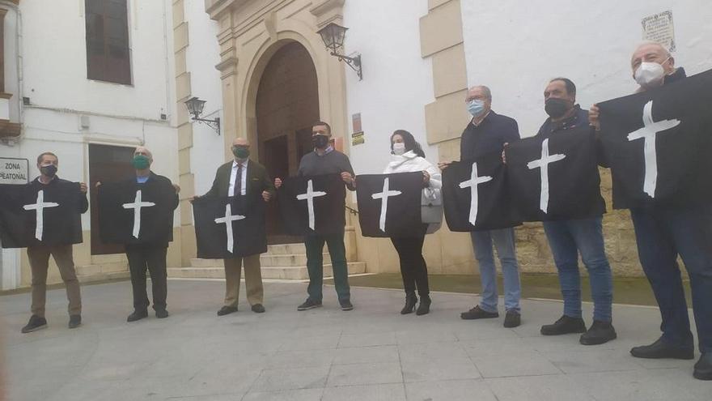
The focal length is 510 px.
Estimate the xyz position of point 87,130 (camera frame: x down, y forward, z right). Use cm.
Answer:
(-160, 1170, -615)

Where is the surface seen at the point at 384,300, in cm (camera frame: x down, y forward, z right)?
(106, 544, 31)

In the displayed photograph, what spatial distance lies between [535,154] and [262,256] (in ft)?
20.5

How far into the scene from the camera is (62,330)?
5.02 m

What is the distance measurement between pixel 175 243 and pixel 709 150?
11.7 meters

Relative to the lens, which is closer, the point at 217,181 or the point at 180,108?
the point at 217,181

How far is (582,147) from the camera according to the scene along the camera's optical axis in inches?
130

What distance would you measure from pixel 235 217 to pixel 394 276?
3.04 m

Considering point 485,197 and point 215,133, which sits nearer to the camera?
point 485,197

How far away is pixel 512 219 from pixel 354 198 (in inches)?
194

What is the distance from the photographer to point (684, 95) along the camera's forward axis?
2658mm

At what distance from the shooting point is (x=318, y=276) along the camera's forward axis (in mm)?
5172

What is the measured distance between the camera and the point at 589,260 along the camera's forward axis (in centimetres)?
334

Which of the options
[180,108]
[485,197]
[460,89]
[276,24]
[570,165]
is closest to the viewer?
[570,165]

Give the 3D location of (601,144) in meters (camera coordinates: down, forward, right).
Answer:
(-0.35, 3.23, 1.55)

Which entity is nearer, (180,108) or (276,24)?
(276,24)

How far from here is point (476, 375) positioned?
9.03ft

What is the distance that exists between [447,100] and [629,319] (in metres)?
4.36

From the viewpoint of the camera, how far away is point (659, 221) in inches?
112

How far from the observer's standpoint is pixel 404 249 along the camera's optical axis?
4.60 m

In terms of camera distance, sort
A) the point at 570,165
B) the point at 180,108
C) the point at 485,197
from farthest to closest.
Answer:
the point at 180,108 → the point at 485,197 → the point at 570,165

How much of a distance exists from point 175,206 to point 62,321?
1.77m

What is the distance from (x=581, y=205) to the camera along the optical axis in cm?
327
